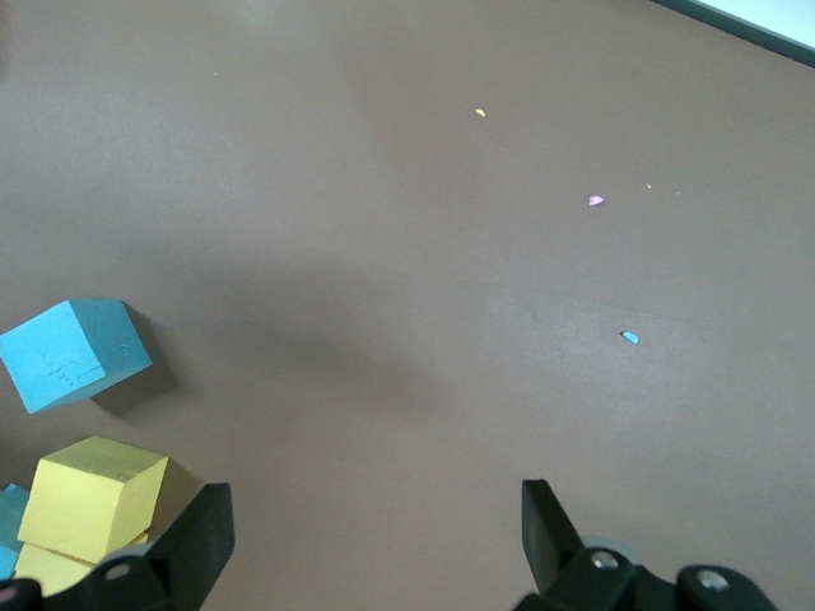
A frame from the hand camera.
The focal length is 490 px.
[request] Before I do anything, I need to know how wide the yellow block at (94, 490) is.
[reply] I'd say 8.7 cm.
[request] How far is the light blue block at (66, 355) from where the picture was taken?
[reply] Roughly 33.6 cm from the viewpoint.
